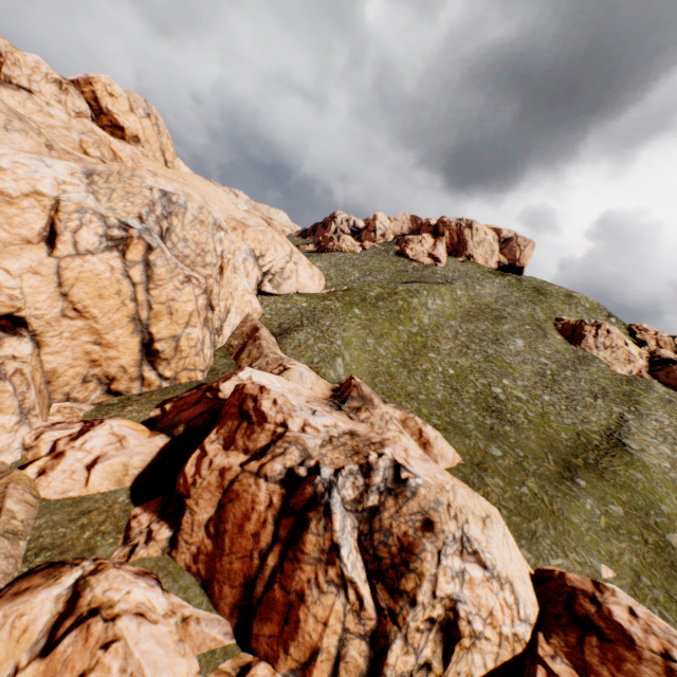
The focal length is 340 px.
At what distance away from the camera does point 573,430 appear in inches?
1401

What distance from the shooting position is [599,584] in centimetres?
1412

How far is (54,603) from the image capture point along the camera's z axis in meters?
11.2

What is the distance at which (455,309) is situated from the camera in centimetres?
5981

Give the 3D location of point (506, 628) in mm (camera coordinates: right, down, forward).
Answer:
(6427, 11131, 12977)

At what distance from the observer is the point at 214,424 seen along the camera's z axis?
1958cm

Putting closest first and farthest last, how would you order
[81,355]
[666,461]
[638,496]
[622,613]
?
[622,613] < [81,355] < [638,496] < [666,461]

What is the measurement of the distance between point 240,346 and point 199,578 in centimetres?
2209

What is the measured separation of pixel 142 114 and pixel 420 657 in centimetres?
5600

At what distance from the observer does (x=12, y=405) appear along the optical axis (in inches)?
690

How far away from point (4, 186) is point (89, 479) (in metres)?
15.7

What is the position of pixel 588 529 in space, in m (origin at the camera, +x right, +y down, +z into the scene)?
(17.00, 12.97, 23.00)

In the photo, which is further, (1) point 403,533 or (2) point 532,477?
(2) point 532,477

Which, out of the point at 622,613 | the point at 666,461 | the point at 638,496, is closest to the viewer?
the point at 622,613

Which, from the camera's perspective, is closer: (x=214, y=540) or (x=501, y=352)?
(x=214, y=540)

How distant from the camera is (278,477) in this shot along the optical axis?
49.6ft

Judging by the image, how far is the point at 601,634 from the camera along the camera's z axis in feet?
42.1

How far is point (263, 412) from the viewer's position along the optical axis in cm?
1819

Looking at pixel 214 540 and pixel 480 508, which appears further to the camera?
pixel 480 508

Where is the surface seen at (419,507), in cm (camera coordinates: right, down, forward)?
(341, 710, 1425)

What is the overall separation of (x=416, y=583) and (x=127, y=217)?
25331 millimetres

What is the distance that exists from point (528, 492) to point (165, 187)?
35.1 metres

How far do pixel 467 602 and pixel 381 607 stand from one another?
334cm
